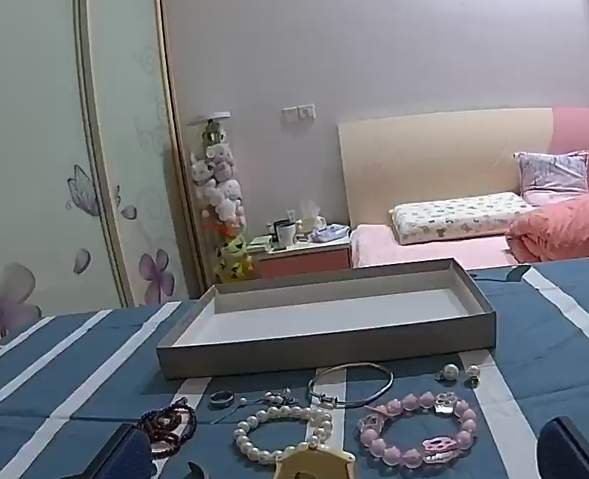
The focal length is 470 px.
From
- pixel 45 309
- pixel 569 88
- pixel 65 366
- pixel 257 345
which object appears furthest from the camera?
pixel 569 88

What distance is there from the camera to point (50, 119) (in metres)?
1.443

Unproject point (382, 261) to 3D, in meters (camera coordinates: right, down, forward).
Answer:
(0.354, 0.086, 1.852)

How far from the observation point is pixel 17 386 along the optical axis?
0.475 meters

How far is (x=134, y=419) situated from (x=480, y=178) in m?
2.294

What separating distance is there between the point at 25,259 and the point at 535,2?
107.83 inches

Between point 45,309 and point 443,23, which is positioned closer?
point 45,309

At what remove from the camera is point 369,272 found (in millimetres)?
601

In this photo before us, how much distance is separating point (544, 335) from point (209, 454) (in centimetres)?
32.2

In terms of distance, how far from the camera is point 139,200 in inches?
80.83

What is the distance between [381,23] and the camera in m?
2.316

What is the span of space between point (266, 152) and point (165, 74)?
74.3 cm

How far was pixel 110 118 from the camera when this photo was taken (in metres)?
1.844

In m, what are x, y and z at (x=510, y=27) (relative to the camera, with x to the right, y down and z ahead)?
(1.158, -1.226, 2.216)

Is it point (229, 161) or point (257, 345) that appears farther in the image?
point (229, 161)

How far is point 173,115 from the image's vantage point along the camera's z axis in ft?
8.291

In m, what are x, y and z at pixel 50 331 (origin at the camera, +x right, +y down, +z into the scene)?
(-0.402, 0.137, 0.674)

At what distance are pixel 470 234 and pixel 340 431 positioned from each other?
180.1 centimetres

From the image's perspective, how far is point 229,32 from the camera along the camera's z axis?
2.425 meters

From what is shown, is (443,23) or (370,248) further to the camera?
(443,23)

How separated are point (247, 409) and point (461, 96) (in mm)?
2362

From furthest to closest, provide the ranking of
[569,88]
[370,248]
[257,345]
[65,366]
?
1. [569,88]
2. [370,248]
3. [65,366]
4. [257,345]

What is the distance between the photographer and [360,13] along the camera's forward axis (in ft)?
7.613
